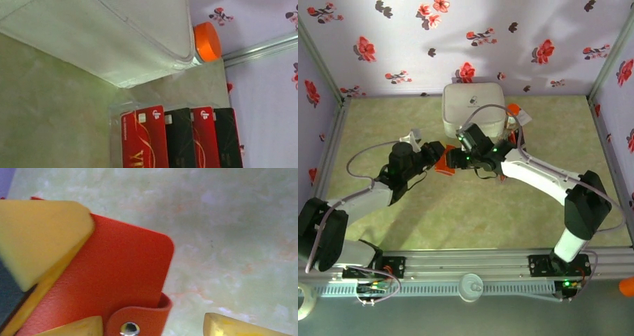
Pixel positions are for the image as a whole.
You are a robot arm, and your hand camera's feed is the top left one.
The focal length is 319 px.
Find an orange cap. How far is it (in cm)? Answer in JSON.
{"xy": [206, 41], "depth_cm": 40.8}
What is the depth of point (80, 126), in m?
0.32
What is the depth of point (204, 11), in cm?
69.6
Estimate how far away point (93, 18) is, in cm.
25.3
